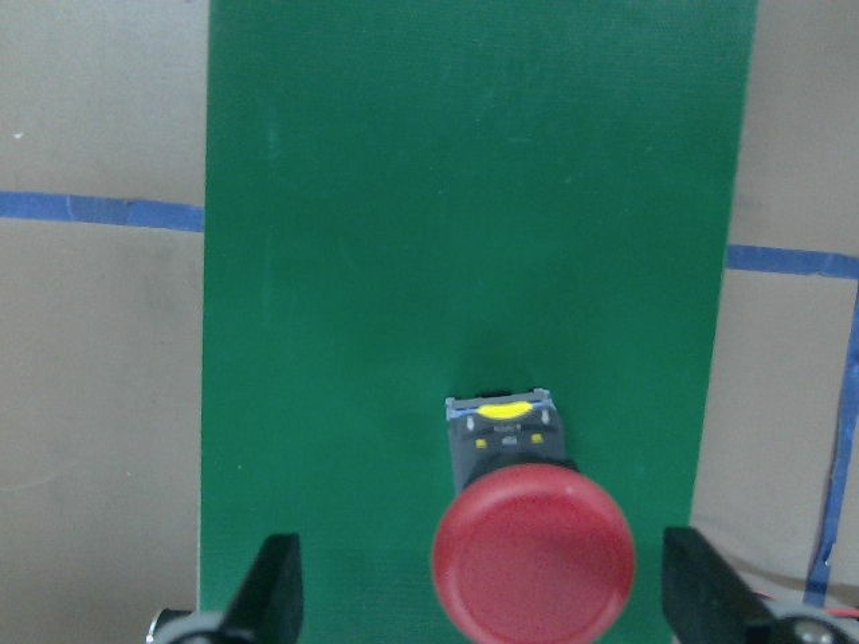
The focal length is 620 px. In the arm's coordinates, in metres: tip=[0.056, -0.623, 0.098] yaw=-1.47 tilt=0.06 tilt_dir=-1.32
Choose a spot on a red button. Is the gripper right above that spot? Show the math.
Red button: at (532, 550)
Going straight down, the gripper lands at: (478, 546)
Gap right in the picture ≈ 0.011 m
Gap up in the picture ≈ 0.003 m
Picture right, in the arm's axes = (cos(yaw), sin(yaw)) = (cos(-1.47), sin(-1.47)) = (0.101, -0.995)
Picture up, in the arm's axes = (-sin(yaw), cos(yaw)) = (0.995, 0.101)
Move = gap right * picture right + gap up * picture up = 0.011 * (0.101, -0.995) + 0.003 * (0.995, 0.101) = (0.004, -0.011) m
New position = tip + move = (0.056, -0.623) + (0.004, -0.011) = (0.060, -0.634) m
Length of the move = sqrt(0.004^2 + (-0.011)^2) = 0.012 m
Lined up (within 0.02 m)? 0.012 < 0.02, so yes
